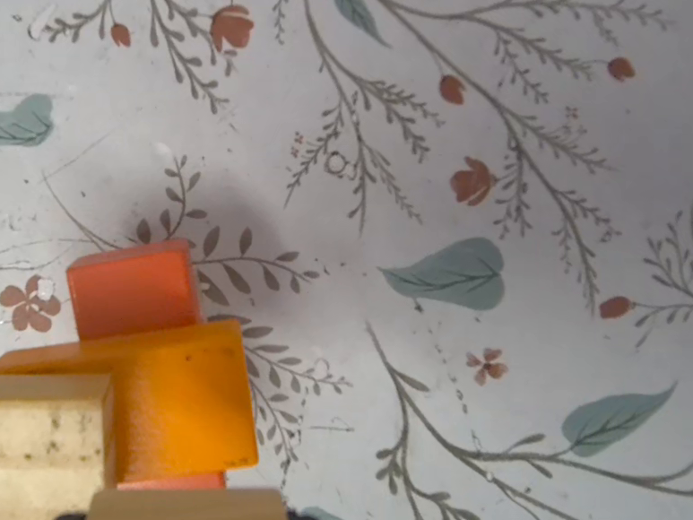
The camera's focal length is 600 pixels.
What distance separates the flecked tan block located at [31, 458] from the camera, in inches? 4.3
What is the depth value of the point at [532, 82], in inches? 7.0
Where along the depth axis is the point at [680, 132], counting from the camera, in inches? 7.5
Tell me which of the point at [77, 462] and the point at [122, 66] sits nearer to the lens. point at [77, 462]
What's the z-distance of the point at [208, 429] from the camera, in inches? 5.1
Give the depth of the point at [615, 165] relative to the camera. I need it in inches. 7.4
